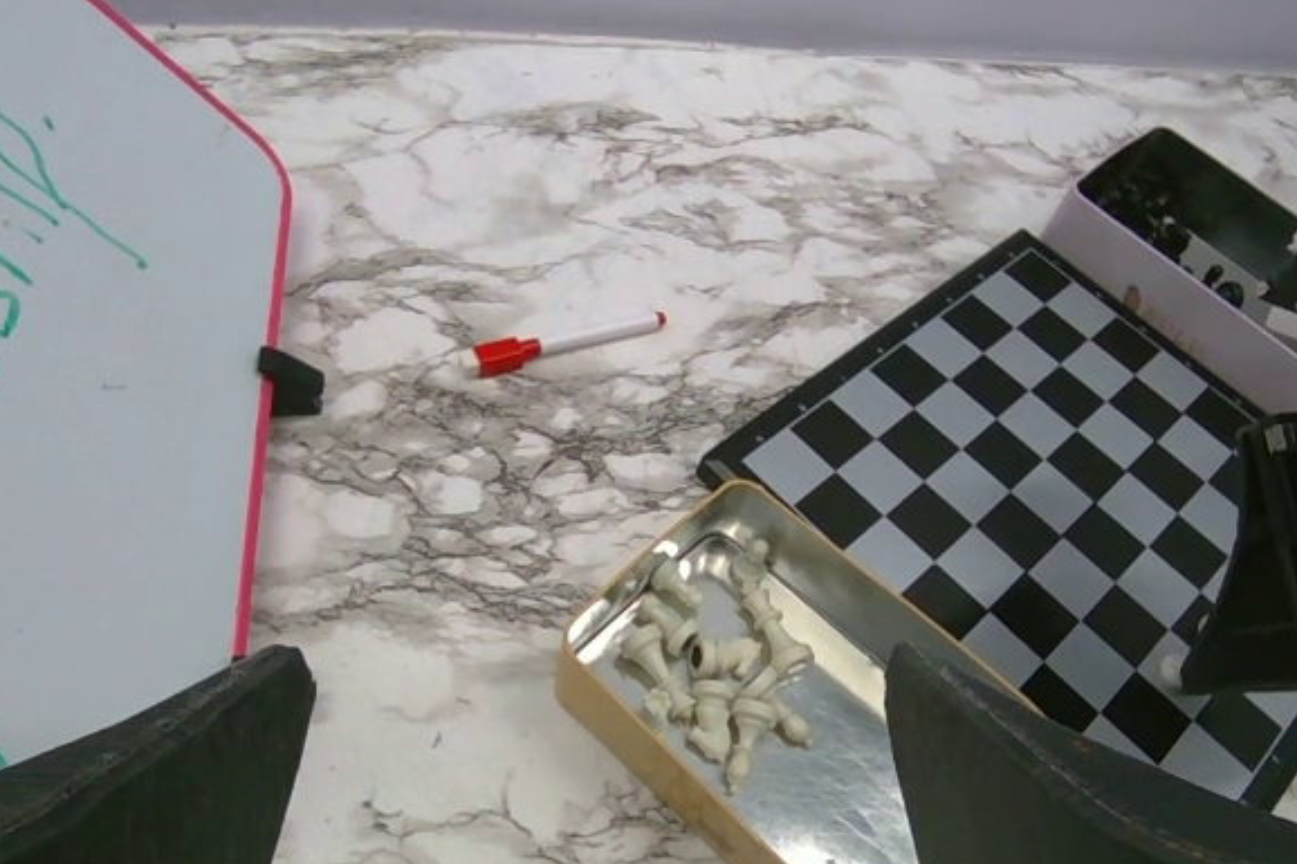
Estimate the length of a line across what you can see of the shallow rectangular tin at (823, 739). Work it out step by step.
True size ≈ 13.0 cm
Edge pixels: (718, 850), (932, 626)
Size in the image = √((932 − 718)² + (850 − 626)²) = 310 px
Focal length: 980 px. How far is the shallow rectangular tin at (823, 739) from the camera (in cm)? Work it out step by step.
Distance from the camera = focal length × true size ÷ size in the image = 980 × 13.0 ÷ 310 = 41.1 cm
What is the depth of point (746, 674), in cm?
41.4
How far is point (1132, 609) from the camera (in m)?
0.453
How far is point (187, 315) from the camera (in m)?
0.402
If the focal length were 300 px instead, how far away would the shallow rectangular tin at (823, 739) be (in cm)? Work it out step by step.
Distance from the camera = focal length × true size ÷ size in the image = 300 × 13.0 ÷ 310 = 12.6 cm
